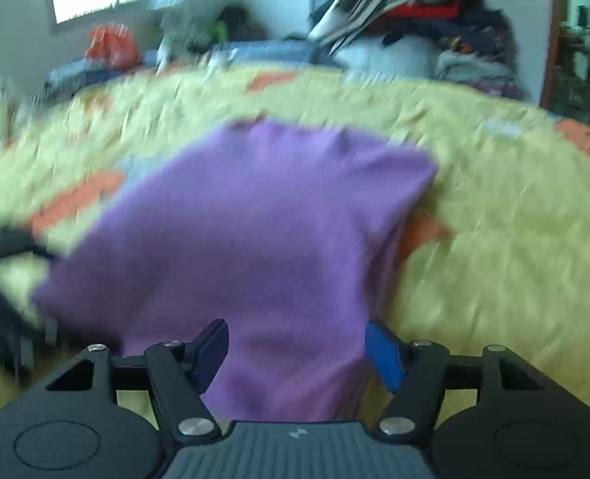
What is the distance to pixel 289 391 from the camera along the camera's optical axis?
135 millimetres

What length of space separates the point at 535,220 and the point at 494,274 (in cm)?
8.8

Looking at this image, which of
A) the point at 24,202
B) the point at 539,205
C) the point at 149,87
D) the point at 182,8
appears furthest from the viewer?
the point at 182,8

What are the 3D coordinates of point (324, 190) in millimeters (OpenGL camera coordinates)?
(24, 39, -271)

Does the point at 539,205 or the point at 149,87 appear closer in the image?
the point at 539,205

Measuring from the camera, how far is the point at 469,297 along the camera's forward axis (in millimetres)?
188

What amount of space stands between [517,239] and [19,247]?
0.38 meters

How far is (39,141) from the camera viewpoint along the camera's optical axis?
55.7 cm

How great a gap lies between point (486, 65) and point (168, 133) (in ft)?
5.78

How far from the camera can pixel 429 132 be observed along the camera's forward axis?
0.38 meters

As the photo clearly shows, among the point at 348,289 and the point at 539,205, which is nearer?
the point at 348,289

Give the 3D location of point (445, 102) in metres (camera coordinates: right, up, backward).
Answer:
(0.234, 0.217, -0.466)

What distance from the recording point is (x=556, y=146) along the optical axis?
1.137 ft

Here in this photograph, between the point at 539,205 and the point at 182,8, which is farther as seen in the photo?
the point at 182,8

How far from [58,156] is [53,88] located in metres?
0.82

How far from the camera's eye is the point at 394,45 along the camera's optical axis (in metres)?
1.61

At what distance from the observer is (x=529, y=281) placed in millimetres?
189

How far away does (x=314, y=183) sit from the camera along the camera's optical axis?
0.920 feet

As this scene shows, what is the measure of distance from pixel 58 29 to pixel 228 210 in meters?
2.50

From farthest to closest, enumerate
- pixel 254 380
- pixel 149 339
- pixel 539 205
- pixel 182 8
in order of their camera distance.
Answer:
pixel 182 8 → pixel 539 205 → pixel 149 339 → pixel 254 380

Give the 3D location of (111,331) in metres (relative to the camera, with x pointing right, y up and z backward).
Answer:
(-0.118, -0.058, -0.189)

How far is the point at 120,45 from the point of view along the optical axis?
1354 millimetres

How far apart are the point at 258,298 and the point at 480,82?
6.376 feet
